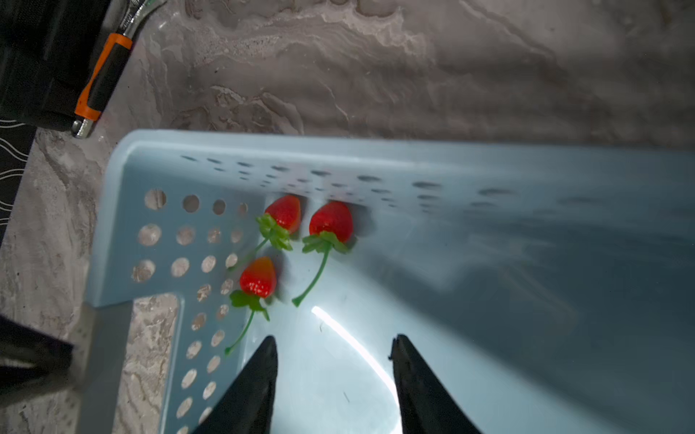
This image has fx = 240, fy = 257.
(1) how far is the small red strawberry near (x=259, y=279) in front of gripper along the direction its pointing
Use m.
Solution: 0.050
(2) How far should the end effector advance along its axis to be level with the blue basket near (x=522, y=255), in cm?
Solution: 2.7
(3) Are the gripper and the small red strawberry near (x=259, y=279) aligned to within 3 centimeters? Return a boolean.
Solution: False
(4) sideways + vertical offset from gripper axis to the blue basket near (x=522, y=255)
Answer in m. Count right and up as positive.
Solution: [+0.081, +0.024]
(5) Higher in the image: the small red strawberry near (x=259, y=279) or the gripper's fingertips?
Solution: The small red strawberry near (x=259, y=279)
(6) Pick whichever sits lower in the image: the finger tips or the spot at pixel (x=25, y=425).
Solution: The spot at pixel (x=25, y=425)
